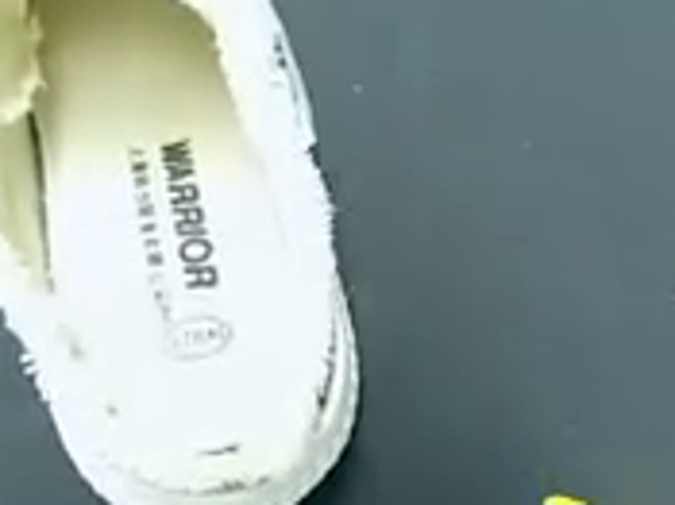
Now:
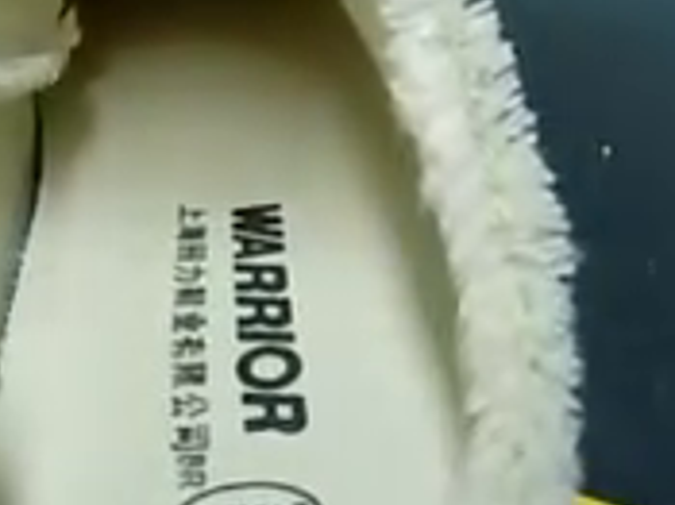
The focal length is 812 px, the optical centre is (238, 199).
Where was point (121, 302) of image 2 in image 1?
[106, 217]
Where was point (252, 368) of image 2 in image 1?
[186, 252]
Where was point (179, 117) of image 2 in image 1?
[120, 86]
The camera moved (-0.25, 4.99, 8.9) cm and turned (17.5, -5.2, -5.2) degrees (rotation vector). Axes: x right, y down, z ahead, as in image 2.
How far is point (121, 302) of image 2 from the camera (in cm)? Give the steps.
In image 1: (106, 217)
Lens distortion: small
Without the rotation = (106, 217) rotated by (-17.5, 5.2, 5.2) degrees = (163, 464)
Disparity in y = 464 - 302 = 162 px
Pixels from centre = 464 - 199 = 265 px
Depth = (focal length * move down - pixels from centre * move ahead) / disparity = (812 * 4.99 - 265 * 8.9) / 162 = (4051.88 - 2358.5) / 162 = 1693.38 / 162 = 10.5 cm
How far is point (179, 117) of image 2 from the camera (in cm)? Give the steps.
In image 1: (120, 86)
Lens distortion: small
Without the rotation = (120, 86) rotated by (-17.5, 5.2, 5.2) degrees = (194, 329)
Disparity in y = 329 - 117 = 212 px
Pixels from centre = 329 - 199 = 130 px
Depth = (focal length * move down - pixels from centre * move ahead) / disparity = (812 * 4.99 - 130 * 8.9) / 212 = (4051.88 - 1157) / 212 = 2894.88 / 212 = 13.7 cm
